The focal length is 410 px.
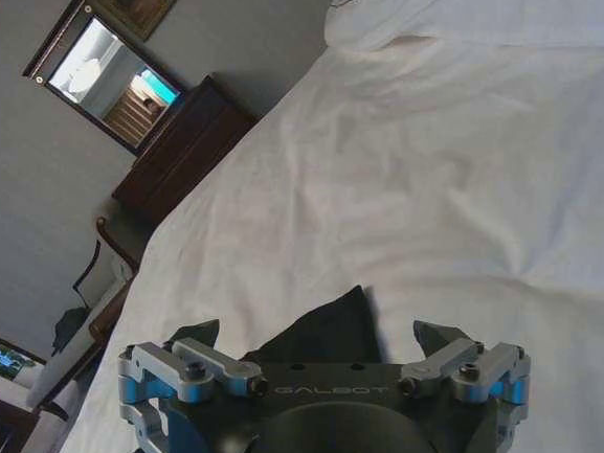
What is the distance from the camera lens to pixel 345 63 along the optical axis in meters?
1.10

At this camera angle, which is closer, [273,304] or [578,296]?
[578,296]

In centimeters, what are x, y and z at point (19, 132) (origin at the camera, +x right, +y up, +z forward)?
(-220.5, 73.6, 315.9)

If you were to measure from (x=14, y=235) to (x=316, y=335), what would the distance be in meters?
3.92

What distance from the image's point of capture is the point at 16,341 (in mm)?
3810

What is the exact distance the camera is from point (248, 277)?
2.041 feet

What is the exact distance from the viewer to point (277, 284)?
55.4 cm

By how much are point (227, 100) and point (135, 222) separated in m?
1.23

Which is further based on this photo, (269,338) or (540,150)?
(269,338)

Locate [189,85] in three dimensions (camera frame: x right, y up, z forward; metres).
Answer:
(-0.878, 1.108, 3.213)

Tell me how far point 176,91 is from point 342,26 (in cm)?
231.7

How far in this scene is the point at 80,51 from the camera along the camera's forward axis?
299.3 cm

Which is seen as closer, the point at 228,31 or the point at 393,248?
the point at 393,248

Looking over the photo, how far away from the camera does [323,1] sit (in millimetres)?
3115

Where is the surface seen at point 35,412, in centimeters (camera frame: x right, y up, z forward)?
(-283.3, -198.0, 424.1)

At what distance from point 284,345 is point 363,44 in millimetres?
803

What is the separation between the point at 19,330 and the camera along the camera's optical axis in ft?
12.37

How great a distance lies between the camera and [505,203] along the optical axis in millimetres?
328

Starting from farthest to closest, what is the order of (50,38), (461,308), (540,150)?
(50,38)
(540,150)
(461,308)

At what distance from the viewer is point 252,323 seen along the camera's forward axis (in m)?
0.54

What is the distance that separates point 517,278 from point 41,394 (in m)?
3.98

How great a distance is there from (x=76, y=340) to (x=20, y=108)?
6.070ft

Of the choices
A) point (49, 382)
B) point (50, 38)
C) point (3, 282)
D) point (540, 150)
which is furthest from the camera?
point (3, 282)
